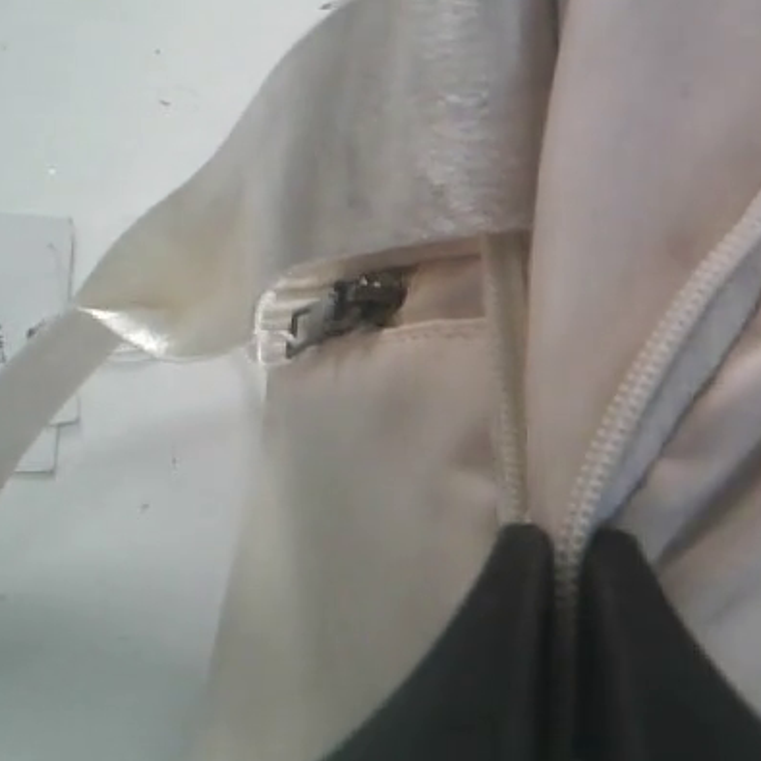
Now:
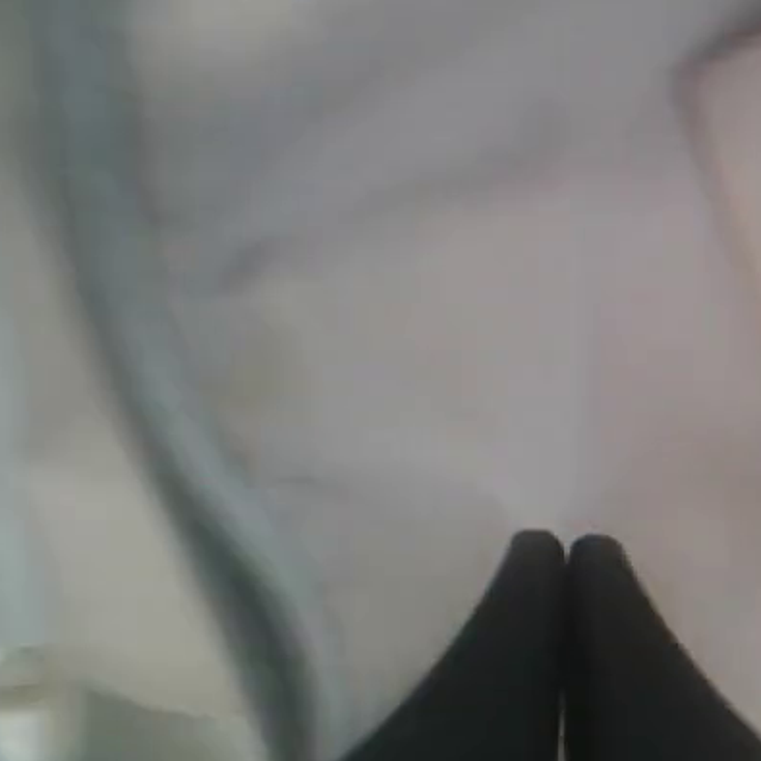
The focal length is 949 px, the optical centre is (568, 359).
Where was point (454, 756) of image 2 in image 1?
on the gripper
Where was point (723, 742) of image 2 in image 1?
on the gripper
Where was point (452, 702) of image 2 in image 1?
on the gripper
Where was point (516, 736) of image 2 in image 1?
on the gripper
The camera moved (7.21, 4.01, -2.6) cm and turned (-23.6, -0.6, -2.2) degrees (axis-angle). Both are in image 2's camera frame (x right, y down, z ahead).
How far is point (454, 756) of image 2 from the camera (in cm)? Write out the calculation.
Same point in image 1: it moves with the camera, so can't triangulate
Estimated depth ≈ 7.1 cm
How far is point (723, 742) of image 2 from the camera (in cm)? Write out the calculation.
Same point in image 1: it moves with the camera, so can't triangulate
Estimated depth ≈ 7.5 cm
